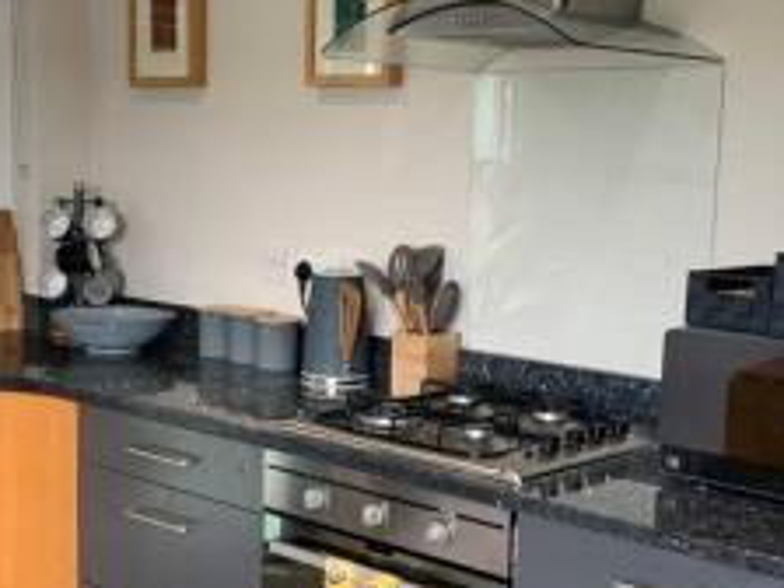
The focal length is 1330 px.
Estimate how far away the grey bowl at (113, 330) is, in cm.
355.5
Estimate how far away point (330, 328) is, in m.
3.137
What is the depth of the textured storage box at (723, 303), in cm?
228.1
